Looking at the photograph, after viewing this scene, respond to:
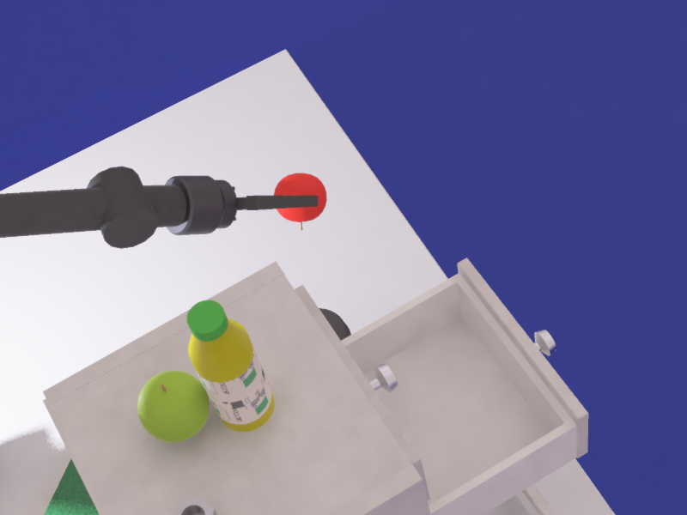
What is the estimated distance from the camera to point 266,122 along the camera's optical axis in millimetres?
2072

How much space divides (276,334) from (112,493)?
200 millimetres

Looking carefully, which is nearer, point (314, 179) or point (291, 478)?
point (291, 478)

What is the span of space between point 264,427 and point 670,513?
5.462 feet

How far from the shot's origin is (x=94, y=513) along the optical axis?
1713 millimetres

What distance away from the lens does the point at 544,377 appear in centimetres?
129.2

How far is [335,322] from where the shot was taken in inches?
66.59

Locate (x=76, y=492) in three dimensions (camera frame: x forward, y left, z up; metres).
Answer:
(1.733, 0.343, -0.303)

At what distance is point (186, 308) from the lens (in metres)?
1.909

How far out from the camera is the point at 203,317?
3.419ft

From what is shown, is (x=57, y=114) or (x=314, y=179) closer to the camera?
(x=314, y=179)

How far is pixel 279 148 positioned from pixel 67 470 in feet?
1.935

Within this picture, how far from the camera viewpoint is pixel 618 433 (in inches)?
107.44

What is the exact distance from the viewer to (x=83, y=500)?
1725 millimetres

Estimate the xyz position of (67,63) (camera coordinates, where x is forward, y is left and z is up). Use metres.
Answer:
(3.500, 0.718, 0.504)

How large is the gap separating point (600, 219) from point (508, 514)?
5.140 feet
